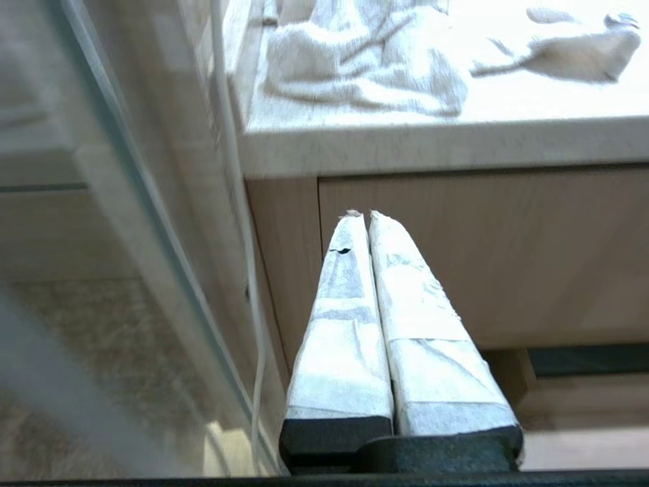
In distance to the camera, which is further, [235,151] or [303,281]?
[303,281]

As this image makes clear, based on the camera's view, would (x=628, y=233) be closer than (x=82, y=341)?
Yes

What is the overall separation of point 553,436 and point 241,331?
0.587 meters

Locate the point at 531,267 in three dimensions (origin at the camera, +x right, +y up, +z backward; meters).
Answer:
(0.223, -0.026, -0.464)

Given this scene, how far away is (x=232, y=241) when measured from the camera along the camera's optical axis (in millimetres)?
344

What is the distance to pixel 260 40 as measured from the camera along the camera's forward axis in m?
0.353

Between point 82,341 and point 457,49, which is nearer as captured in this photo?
point 457,49

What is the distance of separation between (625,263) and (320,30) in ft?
1.337

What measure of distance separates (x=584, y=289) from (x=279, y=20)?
1.443ft

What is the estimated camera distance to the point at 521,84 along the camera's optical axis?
33.2 cm

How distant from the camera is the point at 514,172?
369mm

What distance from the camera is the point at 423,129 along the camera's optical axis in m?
0.301

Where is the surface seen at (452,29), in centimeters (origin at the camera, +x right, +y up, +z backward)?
(10.4, 17.3, -35.0)

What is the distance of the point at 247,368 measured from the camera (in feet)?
1.605

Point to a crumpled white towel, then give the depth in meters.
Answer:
[369,60], 0.323 meters

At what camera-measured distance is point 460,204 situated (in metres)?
0.390

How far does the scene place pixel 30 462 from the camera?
35.03 inches

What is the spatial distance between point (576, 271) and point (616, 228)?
2.71 inches
